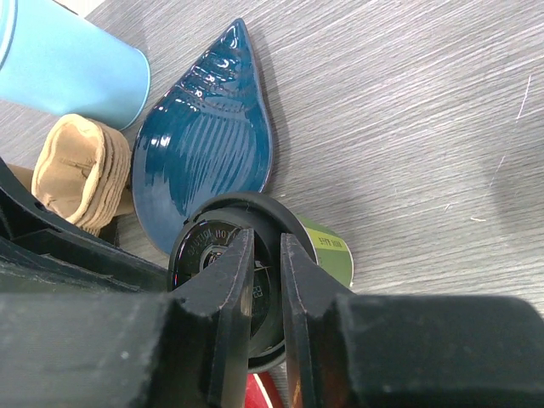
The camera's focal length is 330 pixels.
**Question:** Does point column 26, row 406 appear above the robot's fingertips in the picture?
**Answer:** no

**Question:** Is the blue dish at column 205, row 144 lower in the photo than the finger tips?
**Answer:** no

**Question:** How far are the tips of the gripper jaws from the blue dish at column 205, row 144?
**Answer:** 7.5in

